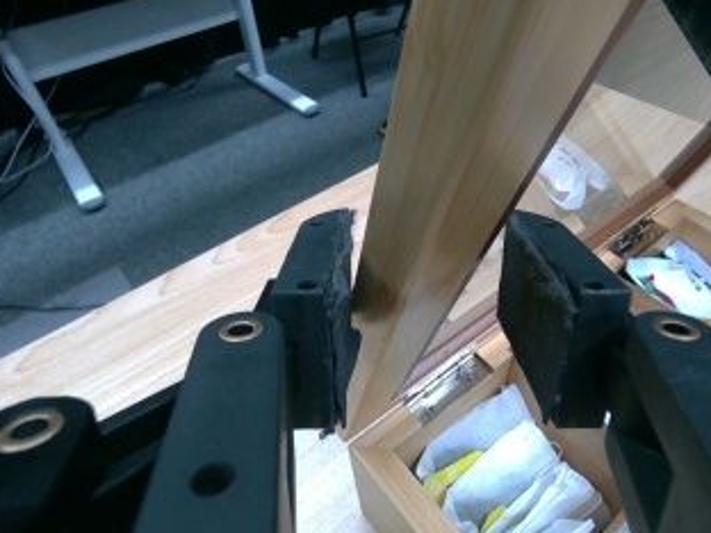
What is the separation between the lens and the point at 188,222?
1442 mm

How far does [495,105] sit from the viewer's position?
0.061m

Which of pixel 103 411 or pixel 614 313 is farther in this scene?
pixel 103 411

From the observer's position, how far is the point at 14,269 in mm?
1364

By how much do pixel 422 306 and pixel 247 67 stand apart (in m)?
2.149

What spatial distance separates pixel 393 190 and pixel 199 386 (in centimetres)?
4.2

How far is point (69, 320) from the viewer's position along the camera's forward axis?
123.3 centimetres

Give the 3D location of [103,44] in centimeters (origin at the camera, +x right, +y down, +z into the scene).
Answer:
(-81.5, -72.3, 165.1)

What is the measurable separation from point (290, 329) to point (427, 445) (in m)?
0.143

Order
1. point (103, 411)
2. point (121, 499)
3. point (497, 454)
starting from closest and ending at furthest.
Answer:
point (121, 499) → point (497, 454) → point (103, 411)

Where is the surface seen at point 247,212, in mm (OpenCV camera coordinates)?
(-309, -154, 1449)

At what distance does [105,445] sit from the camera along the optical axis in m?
0.067

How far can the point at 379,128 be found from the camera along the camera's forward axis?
171.3 centimetres

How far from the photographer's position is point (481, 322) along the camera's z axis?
211mm

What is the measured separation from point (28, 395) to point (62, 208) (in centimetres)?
142.6

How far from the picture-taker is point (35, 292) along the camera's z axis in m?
1.298

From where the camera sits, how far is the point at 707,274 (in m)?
0.252

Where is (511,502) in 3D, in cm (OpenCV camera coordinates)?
(6.4, 9.6, 19.6)

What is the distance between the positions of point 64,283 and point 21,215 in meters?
0.371

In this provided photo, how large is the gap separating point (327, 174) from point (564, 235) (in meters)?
1.491

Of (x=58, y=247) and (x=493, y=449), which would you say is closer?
(x=493, y=449)

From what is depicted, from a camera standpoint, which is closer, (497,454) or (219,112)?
(497,454)

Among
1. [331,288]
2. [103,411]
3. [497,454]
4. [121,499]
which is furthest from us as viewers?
[103,411]
